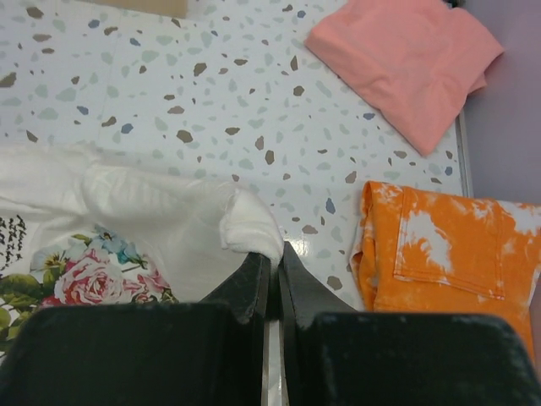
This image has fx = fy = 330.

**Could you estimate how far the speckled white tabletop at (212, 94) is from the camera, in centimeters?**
44.7 cm

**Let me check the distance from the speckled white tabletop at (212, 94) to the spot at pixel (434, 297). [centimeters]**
37.7 cm

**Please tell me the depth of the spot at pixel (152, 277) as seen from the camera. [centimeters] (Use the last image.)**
37.5 cm

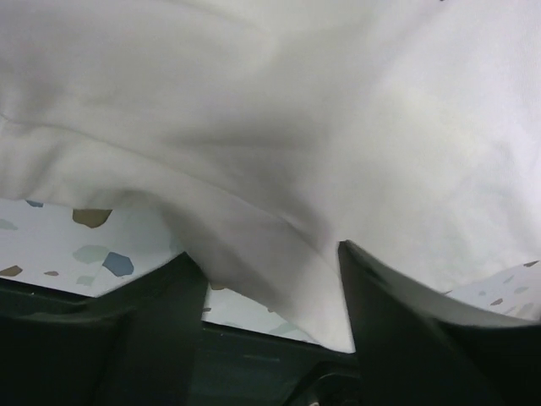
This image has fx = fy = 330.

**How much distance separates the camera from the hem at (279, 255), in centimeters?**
16.0 cm

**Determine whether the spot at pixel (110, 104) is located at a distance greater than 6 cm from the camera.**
yes

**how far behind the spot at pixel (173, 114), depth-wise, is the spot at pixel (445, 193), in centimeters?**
5.8 cm

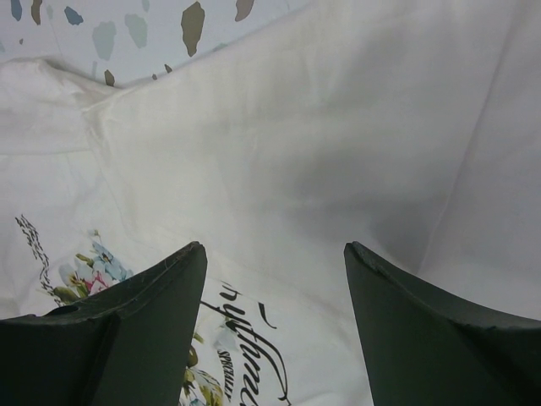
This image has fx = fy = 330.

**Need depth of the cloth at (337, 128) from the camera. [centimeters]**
15.3 cm

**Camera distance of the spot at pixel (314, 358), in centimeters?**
21.0 cm

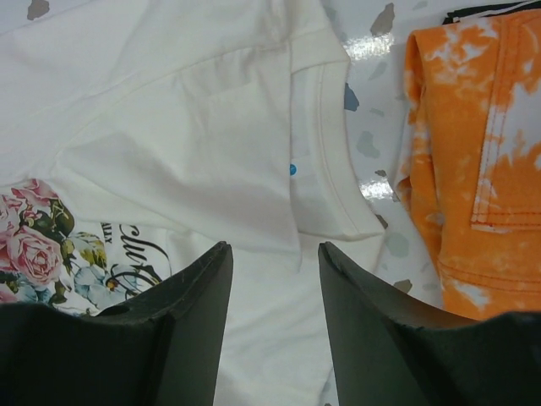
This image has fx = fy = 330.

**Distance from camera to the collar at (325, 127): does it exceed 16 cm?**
yes

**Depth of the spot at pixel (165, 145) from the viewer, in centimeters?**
26.4 cm

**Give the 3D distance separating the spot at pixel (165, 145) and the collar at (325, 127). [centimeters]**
12.6 cm

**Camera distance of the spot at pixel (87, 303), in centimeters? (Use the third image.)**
8.0 cm

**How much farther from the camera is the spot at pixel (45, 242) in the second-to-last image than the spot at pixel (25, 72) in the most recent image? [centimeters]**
5.4 cm

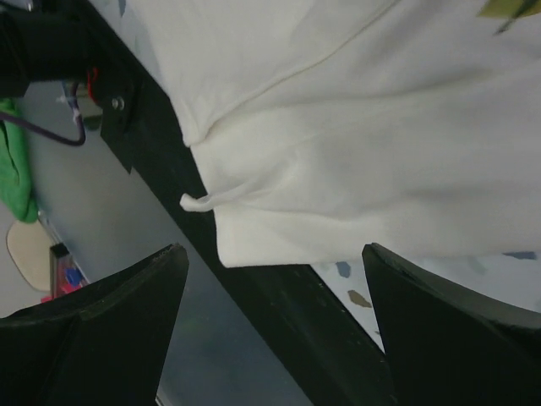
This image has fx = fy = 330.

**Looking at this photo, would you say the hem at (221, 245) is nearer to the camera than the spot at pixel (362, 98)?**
no

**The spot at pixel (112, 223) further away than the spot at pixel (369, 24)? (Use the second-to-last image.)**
yes

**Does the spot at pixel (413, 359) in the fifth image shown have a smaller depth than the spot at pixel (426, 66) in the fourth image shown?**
yes

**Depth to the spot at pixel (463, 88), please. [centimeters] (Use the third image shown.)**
12.6 cm

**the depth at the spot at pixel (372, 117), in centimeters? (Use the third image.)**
14.4 cm

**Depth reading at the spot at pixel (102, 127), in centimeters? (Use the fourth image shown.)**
26.5 cm

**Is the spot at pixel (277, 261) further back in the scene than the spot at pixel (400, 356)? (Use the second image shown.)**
yes

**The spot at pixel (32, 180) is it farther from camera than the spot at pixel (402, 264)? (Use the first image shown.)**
no

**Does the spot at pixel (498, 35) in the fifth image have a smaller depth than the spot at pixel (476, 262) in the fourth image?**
yes

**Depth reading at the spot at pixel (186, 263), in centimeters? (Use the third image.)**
11.7 cm

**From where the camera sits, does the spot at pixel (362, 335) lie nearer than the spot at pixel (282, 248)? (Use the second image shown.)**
yes

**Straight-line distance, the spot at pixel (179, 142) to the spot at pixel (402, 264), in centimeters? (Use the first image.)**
31.1 cm

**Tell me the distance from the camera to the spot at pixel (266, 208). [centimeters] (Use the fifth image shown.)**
27.2 cm

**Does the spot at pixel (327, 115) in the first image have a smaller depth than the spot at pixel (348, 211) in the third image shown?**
no

